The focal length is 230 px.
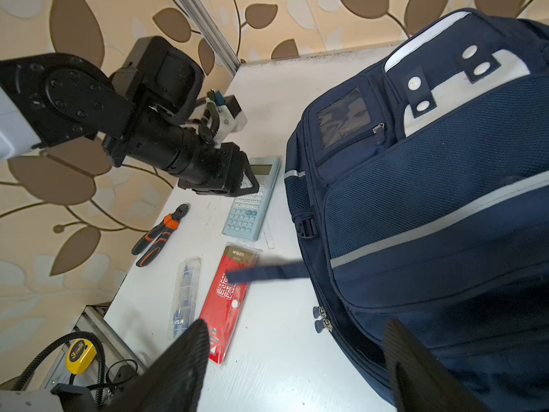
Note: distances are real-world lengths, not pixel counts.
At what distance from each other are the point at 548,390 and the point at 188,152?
374 mm

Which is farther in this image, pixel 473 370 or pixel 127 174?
pixel 127 174

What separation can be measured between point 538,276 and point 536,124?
4.12 inches

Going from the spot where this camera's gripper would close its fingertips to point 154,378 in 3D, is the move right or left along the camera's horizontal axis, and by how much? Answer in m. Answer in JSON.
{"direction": "left", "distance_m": 0.043}

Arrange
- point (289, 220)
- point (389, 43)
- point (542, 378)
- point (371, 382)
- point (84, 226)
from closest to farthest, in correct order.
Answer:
1. point (542, 378)
2. point (371, 382)
3. point (289, 220)
4. point (389, 43)
5. point (84, 226)

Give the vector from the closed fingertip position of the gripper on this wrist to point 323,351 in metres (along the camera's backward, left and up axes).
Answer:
(-0.210, -0.058, -0.130)

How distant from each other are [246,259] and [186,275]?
0.143 m

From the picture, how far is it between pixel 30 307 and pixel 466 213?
0.767 m

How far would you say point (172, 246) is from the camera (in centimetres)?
53.4

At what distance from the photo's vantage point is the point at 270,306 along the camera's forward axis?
0.366 metres

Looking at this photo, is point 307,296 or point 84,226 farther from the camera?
point 84,226

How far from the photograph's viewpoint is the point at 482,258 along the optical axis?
0.163 meters

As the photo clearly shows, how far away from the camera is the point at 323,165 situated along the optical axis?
0.332m

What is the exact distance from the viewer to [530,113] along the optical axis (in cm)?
16.3

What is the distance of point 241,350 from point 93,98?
348 millimetres

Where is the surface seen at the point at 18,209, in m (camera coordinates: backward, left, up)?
(-0.474, 0.480, -0.005)

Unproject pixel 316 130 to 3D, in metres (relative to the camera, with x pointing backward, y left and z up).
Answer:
(-0.374, -0.071, 0.116)

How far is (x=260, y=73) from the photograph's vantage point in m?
0.664

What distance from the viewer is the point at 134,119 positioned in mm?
252

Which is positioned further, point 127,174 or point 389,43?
point 127,174

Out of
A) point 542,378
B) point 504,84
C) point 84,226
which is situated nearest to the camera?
point 542,378

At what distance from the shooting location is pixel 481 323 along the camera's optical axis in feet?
0.525

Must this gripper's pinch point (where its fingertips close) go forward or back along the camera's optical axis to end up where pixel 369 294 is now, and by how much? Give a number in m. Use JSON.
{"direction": "forward", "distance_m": 0.120}

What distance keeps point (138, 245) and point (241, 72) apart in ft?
1.777

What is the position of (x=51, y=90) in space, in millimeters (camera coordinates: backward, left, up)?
(-208, 186, 90)

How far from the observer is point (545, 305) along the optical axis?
14.3 centimetres

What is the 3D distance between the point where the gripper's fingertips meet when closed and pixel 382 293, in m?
0.146
